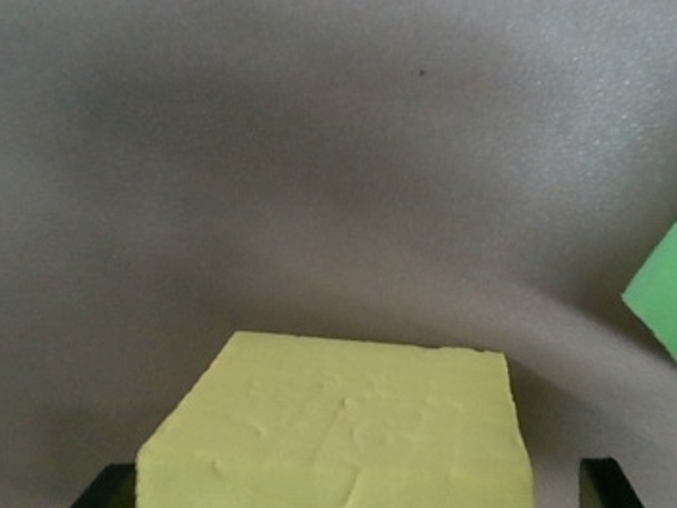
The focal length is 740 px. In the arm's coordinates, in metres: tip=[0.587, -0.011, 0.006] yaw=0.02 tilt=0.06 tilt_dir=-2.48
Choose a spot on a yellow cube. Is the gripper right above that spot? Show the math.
Yellow cube: pixel (341, 507)
Spot straight below the gripper: (364, 470)
Offset right in the picture ≈ 0.001 m
Offset up in the picture ≈ 0.020 m, ignoring height (the point only appears below the landing spot because of the viewpoint)
Picture right, in the arm's axes = (cos(yaw), sin(yaw)) = (cos(0.02), sin(0.02)) = (1.000, 0.020)
Picture up, in the arm's axes = (-sin(yaw), cos(yaw)) = (-0.020, 1.000)
Move = offset right × picture right + offset up × picture up = 0.001 × (1.000, 0.020) + 0.020 × (-0.020, 1.000) = (0.001, 0.020) m
Target = tip + move = (0.587, -0.011) + (0.001, 0.020) = (0.588, 0.009) m
Distance to move = √(0.001² + 0.020²) = 0.02002 m
Lined up (within 0.02 m)? 0.02002 ≥ 0.02, so no
